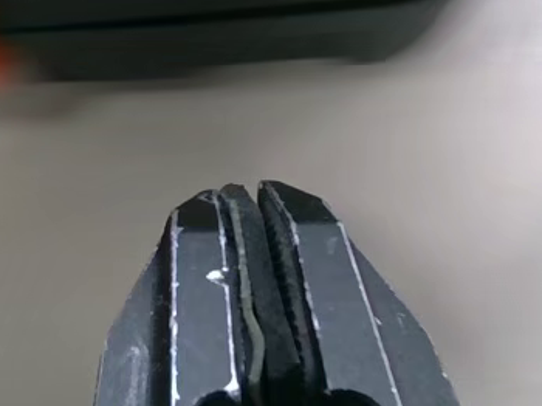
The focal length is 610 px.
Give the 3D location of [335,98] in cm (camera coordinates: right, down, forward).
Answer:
(1.4, -2.3, 13.5)

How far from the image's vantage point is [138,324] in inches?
2.59

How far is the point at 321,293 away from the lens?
0.225 ft

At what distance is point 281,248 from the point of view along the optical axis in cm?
7.6

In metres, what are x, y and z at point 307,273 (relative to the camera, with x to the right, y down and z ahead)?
(0.004, 0.008, 0.070)

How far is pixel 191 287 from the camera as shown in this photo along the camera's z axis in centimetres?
6.8

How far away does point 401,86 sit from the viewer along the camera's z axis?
0.448ft

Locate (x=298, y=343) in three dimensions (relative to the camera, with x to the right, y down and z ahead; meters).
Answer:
(0.003, 0.015, 0.067)

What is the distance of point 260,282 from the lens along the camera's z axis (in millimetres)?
74

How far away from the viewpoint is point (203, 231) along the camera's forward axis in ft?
0.247

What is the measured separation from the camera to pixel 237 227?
0.080 m

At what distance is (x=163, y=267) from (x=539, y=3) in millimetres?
117

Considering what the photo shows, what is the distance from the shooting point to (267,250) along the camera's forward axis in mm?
79
